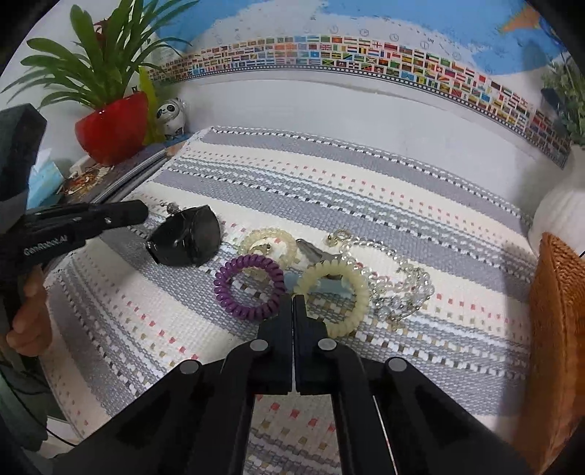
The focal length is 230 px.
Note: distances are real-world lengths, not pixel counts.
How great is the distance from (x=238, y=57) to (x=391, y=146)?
11.68 inches

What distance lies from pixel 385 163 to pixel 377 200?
80 mm

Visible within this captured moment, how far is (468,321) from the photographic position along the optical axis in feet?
0.460

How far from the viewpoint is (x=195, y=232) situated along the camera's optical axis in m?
0.173

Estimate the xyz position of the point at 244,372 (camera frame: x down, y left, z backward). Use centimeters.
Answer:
(4.2, 1.5, -6.3)

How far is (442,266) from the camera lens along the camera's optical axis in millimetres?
181

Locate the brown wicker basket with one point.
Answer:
(559, 329)

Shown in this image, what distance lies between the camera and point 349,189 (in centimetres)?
25.7

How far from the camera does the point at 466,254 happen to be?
0.188m

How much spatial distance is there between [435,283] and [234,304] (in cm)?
17.1

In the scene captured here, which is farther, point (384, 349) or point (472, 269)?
point (472, 269)

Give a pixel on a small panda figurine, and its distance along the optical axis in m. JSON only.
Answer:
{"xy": [171, 117], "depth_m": 0.377}

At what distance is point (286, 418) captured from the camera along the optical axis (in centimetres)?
10.9

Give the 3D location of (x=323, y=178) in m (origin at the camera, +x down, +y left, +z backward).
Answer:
(-0.081, -0.039, -0.271)

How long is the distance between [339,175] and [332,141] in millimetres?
86

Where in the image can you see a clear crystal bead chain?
(402, 289)

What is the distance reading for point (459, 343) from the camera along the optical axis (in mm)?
129

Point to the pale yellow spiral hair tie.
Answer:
[335, 292]

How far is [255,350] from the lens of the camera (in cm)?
7.4

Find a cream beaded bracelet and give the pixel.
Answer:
(269, 241)

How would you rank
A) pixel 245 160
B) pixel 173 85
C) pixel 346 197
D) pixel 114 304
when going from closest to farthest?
pixel 114 304
pixel 346 197
pixel 245 160
pixel 173 85
